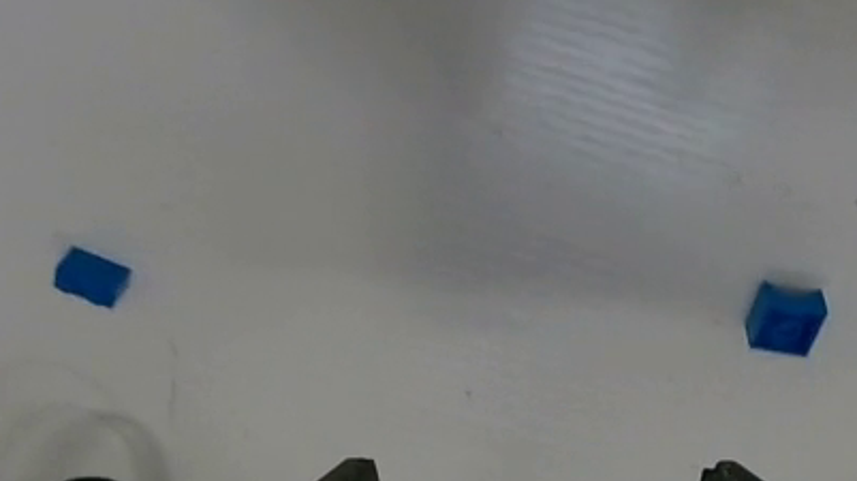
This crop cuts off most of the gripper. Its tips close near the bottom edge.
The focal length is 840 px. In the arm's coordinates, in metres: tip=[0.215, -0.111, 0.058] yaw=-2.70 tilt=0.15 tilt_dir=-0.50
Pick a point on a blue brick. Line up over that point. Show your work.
Blue brick: pixel (785, 317)
Spot straight below the gripper: (566, 228)
Error right in the image ~ 0.055 m
Error up in the image ~ -0.018 m
Image right, in the arm's axes = (cos(yaw), sin(yaw)) = (cos(-2.70), sin(-2.70)) = (-0.904, -0.427)
Image up, in the arm's axes = (-sin(yaw), cos(yaw)) = (0.427, -0.904)
Move = error right * image right + error up * image up = 0.055 * (-0.904, -0.427) + (-0.018) * (0.427, -0.904) = (-0.057, -0.007) m
Target = tip + move = (0.215, -0.111) + (-0.057, -0.007) = (0.158, -0.118) m
Length of the move = sqrt((-0.057)**2 + (-0.007)**2) = 0.057 m
Lined up before moving (within 0.02 m)? 0.057 >= 0.02, so no
